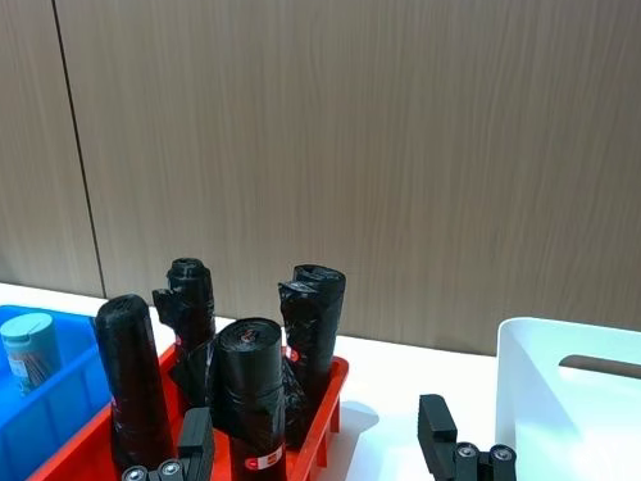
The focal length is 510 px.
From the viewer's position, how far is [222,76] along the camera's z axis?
0.596m

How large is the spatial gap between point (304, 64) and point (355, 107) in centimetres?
7.4

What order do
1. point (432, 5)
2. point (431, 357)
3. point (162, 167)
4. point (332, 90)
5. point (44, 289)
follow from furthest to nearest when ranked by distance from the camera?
point (44, 289)
point (162, 167)
point (431, 357)
point (332, 90)
point (432, 5)

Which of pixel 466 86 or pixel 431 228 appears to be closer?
pixel 466 86

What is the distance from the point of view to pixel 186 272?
0.450m

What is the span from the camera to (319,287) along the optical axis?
16.54 inches

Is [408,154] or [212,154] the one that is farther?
[212,154]

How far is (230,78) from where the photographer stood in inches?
23.38

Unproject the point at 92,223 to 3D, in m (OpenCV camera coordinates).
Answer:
(-0.329, -0.024, 0.718)

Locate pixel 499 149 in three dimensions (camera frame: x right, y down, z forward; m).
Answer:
(0.187, -0.095, 0.538)

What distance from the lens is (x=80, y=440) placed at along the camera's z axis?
0.366m

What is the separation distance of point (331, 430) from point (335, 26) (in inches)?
16.36

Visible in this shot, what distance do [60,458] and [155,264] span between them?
0.385 m

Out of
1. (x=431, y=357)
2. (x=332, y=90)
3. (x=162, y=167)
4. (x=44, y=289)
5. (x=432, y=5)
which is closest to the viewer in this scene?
(x=432, y=5)

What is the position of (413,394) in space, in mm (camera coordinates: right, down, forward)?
(101, 167, 545)

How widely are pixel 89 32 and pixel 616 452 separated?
28.92 inches

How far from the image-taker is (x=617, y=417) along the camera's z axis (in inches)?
17.89

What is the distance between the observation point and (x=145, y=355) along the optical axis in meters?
0.369

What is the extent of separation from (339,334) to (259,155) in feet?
0.824

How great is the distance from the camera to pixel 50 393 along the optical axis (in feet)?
1.421

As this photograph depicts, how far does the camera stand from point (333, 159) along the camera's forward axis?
0.591 metres

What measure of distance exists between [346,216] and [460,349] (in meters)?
0.217

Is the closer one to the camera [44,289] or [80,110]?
[80,110]
